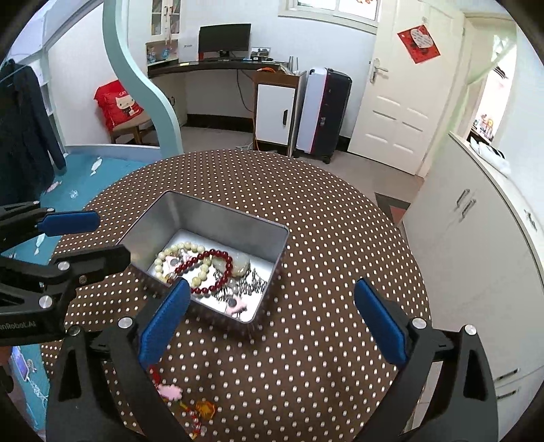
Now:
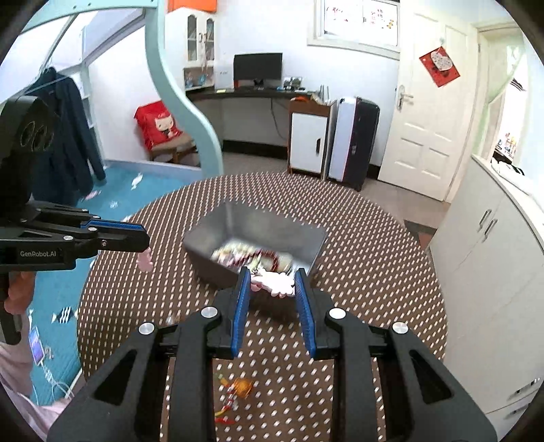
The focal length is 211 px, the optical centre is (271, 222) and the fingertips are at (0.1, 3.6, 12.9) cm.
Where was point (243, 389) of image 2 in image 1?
[207, 412]
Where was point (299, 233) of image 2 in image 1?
[257, 229]
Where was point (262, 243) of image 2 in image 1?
[215, 240]
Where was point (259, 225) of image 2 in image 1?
[209, 220]
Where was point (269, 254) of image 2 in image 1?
[221, 255]
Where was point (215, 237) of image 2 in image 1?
[161, 232]
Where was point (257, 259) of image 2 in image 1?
[208, 262]
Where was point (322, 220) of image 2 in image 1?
[287, 202]
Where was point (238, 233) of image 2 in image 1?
[187, 228]
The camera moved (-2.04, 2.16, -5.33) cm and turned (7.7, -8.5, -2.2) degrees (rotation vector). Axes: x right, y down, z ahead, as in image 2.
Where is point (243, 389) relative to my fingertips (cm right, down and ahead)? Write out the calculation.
Same point in image 1: (207, 412)
Lens distortion: too large to triangulate
Depth by eye ≈ 15.6 cm
Right of the camera ≈ -2.8 cm
Down from the camera ≈ 16.5 cm
From the fingertips = (right, down, depth) - fingertips = (-2.8, 16.5, 15.6) - (0.1, 3.6, 12.9) = (-2.9, 12.9, 2.7) cm
Is that point where the fingertips would close? no
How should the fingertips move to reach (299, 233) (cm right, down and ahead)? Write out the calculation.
Same point in image 1: (257, 229)
Lens distortion: small
Without the rotation = (257, 229) rotated by (-7.7, 8.5, 2.2) degrees = (288, 258)
Shift in y = 258 - 233 = 25 px
Pixels from centre = 258 - 222 = 36 px
Depth = (focal length * move down - pixels from centre * move ahead) / shift = (211 * 2.16 - 36 * (-5.33)) / 25 = (455.76 - (-191.88)) / 25 = 647.64 / 25 = 25.9 cm
Right of the camera = (x - centre x) * depth / focal length = (299 - 271) * 25.9 / 211 = 3.4 cm
Down from the camera = (y - centre y) * depth / focal length = (233 - 222) * 25.9 / 211 = 1.4 cm
From the fingertips = (right, down, depth) - fingertips = (3.4, 1.4, 25.9) - (0.1, 3.6, 12.9) = (3.3, -2.2, 13.0) cm
Is that point where the fingertips would close? no
